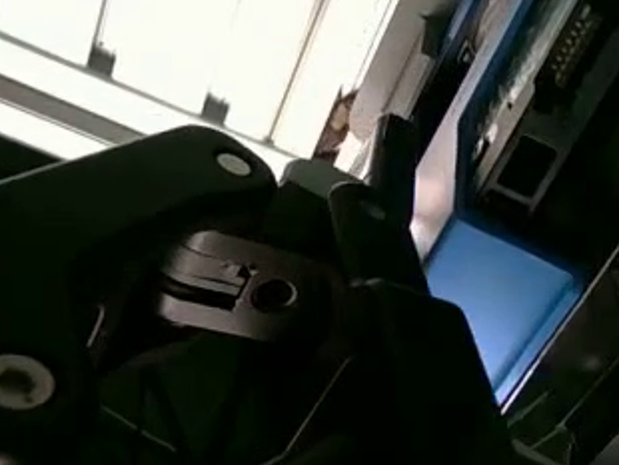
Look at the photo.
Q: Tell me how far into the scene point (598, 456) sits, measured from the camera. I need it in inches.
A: 4.5 in or so.
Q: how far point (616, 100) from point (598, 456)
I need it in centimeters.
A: Roughly 5.3 cm.
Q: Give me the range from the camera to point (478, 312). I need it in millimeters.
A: 115 mm, roughly.
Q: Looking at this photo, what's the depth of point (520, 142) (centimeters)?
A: That's 10.5 cm.
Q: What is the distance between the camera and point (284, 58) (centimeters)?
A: Close to 26.7 cm.
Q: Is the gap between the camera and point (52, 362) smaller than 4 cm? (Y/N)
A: N
